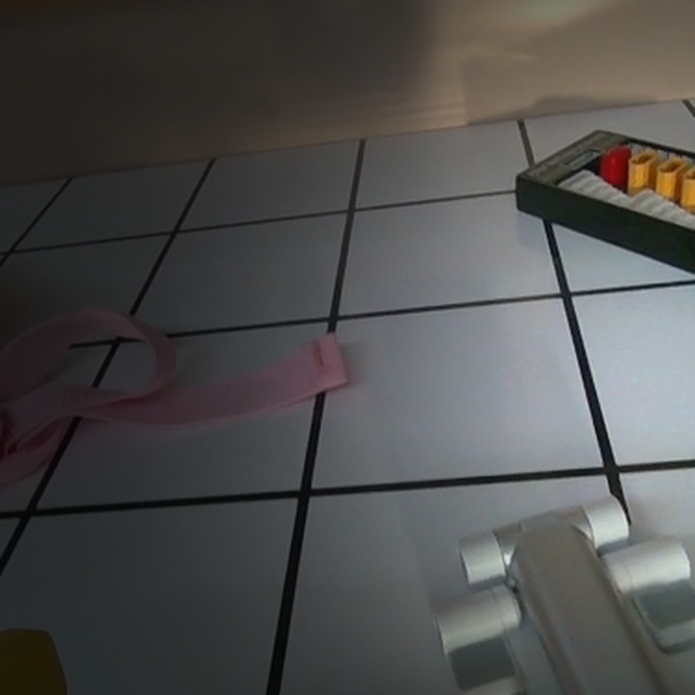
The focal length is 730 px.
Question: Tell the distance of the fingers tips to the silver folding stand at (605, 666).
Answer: approx 8.2 centimetres

